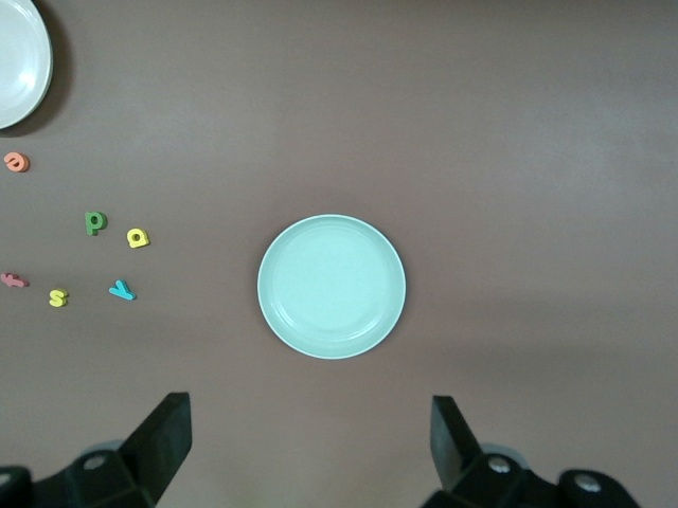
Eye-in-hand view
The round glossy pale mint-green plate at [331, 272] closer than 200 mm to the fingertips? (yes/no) No.
